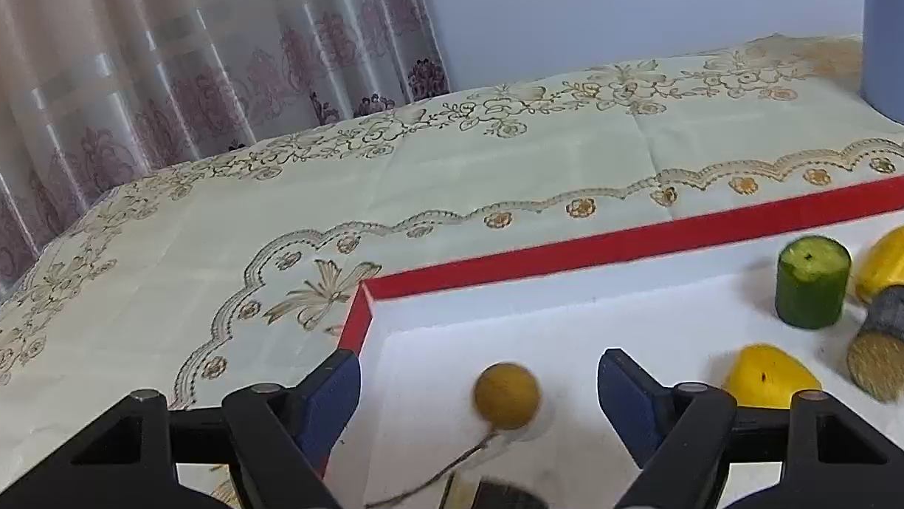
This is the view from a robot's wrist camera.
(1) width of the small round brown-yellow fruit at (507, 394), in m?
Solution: Approximately 0.027 m
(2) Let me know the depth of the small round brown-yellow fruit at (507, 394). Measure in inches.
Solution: Approximately 8.1 in
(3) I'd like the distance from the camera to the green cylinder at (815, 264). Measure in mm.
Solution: Approximately 199 mm
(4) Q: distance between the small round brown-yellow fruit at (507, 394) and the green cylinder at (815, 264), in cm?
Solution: Approximately 13.7 cm
